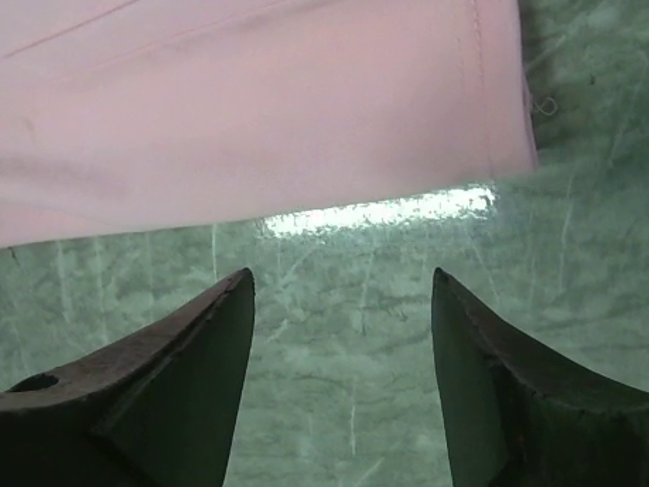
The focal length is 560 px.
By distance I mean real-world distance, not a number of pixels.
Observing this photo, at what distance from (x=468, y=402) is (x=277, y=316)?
0.17 m

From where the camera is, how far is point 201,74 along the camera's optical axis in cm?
22.5

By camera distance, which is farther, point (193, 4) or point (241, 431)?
point (241, 431)

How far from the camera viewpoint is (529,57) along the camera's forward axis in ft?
0.55

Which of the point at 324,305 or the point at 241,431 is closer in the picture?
the point at 324,305

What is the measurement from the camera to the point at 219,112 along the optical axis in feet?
0.75

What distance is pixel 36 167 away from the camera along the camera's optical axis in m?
0.29

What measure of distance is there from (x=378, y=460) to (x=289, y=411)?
0.05 meters

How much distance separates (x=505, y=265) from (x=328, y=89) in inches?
3.59

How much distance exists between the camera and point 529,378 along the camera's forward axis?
0.251 ft

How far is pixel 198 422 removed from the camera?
4.07 inches

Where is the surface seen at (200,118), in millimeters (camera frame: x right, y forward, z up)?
(-52, 234, 53)

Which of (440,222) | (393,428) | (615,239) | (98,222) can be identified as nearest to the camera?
(615,239)

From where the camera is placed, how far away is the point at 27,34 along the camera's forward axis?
257 mm

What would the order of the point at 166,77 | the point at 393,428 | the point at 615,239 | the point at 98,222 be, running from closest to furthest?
the point at 615,239, the point at 166,77, the point at 393,428, the point at 98,222

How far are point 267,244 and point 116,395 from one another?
0.17 metres

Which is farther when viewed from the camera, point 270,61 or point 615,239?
point 270,61

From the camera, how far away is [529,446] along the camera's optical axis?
0.06m

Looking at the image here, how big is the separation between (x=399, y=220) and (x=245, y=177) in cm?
6.9

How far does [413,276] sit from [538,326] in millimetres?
50

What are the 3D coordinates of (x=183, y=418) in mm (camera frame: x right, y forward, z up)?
(-23, 94, -29)

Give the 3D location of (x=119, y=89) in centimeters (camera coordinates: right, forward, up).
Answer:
(-9.0, 24.7, 6.8)

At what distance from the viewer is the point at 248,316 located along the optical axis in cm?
14.3
